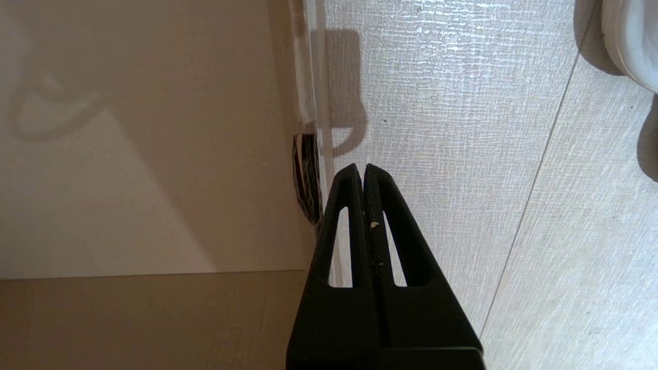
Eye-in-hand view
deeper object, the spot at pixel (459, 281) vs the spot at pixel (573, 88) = spot at pixel (459, 281)
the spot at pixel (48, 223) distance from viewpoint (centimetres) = 24
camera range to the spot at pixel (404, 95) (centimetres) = 20
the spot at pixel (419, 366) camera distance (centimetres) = 6
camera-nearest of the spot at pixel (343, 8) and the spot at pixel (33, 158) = spot at pixel (343, 8)
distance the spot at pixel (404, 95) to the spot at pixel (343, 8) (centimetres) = 6
